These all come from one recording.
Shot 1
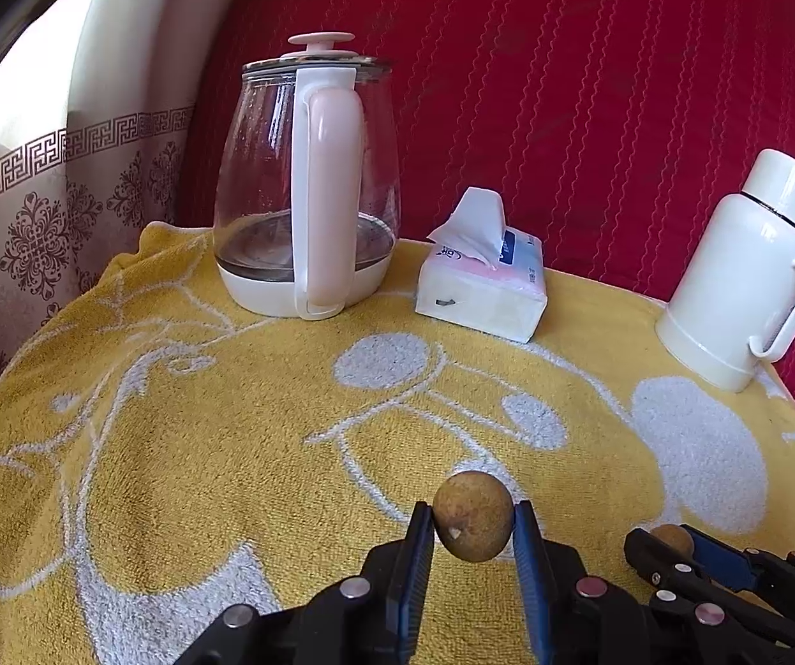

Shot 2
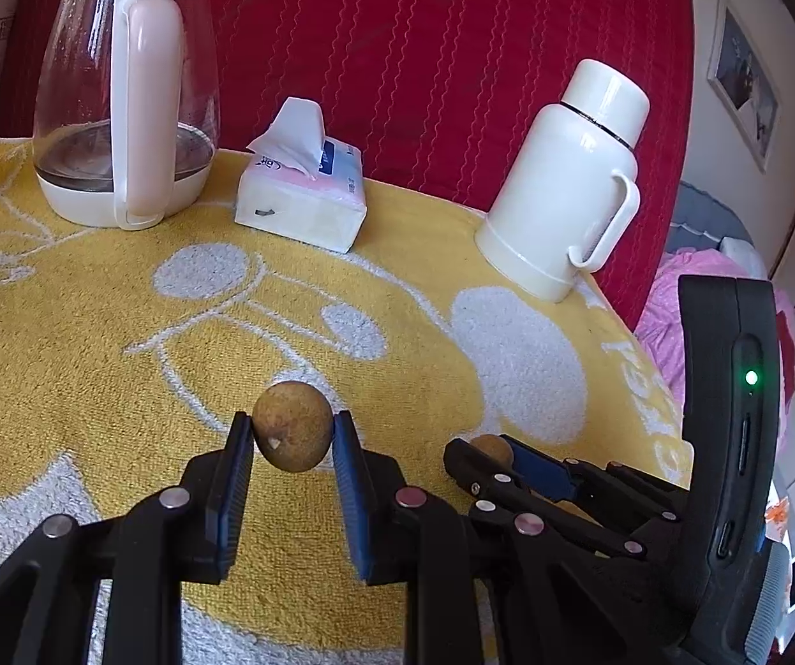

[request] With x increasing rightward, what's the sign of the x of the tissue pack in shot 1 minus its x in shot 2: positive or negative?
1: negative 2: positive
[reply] 2
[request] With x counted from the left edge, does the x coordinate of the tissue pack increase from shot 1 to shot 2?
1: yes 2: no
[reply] 2
